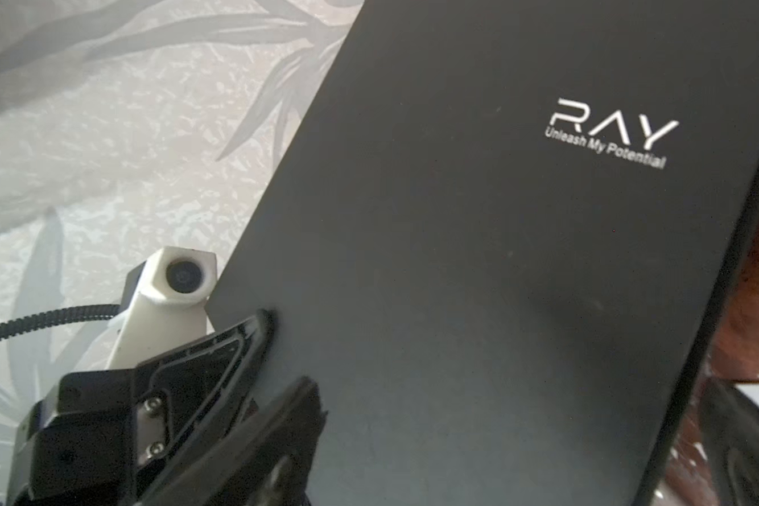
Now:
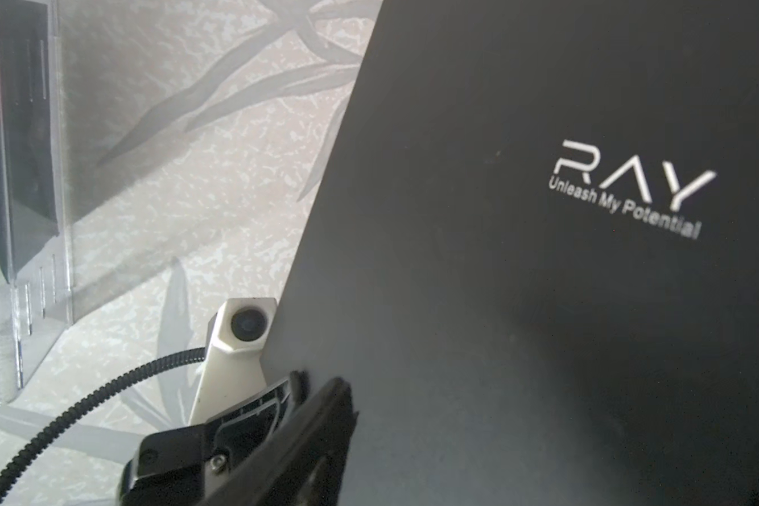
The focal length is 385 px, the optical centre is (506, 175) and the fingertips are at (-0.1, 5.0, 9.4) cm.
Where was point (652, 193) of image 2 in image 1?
[630, 138]
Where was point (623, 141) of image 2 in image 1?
[606, 95]
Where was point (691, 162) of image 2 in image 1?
[659, 113]
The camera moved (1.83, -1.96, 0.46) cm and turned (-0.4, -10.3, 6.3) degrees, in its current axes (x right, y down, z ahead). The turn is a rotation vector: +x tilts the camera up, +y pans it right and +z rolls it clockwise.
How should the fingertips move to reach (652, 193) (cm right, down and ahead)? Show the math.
Same point in image 1: (630, 138)
Lens distortion: small
Without the rotation = (630, 138) rotated by (0.4, 10.3, -6.3) degrees = (706, 114)
Shift in y = 114 - 193 = -79 px
Pixels from centre = 114 - 175 = -61 px
Depth = (focal length * move down - pixels from centre * move ahead) / shift = (385 * (-1.96) - (-61) * 0.46) / (-79) = (-754.6 - (-28.06)) / (-79) = -726.54 / (-79) = 9.2 cm
Right of the camera = (x - centre x) * depth / focal length = (652 - 506) * 9.2 / 385 = 3.5 cm
Down from the camera = (y - centre y) * depth / focal length = (193 - 175) * 9.2 / 385 = 0.4 cm
Offset = (right, down, depth) - fingertips = (3.5, 0.4, 9.2) - (-0.1, 5.0, 9.4) = (3.6, -4.6, -0.2) cm
Between the fingers? no
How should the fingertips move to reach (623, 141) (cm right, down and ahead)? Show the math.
Same point in image 1: (606, 95)
Lens distortion: small
Without the rotation = (606, 95) rotated by (0.4, 10.3, -6.3) degrees = (674, 72)
Shift in y = 72 - 141 = -69 px
Pixels from centre = 72 - 175 = -103 px
Depth = (focal length * move down - pixels from centre * move ahead) / shift = (385 * (-1.96) - (-103) * 0.46) / (-69) = (-754.6 - (-47.38)) / (-69) = -707.22 / (-69) = 10.2 cm
Right of the camera = (x - centre x) * depth / focal length = (623 - 506) * 10.2 / 385 = 3.1 cm
Down from the camera = (y - centre y) * depth / focal length = (141 - 175) * 10.2 / 385 = -0.9 cm
Offset = (right, down, depth) - fingertips = (3.1, -0.9, 10.2) - (-0.1, 5.0, 9.4) = (3.2, -5.9, 0.8) cm
Between the fingers? no
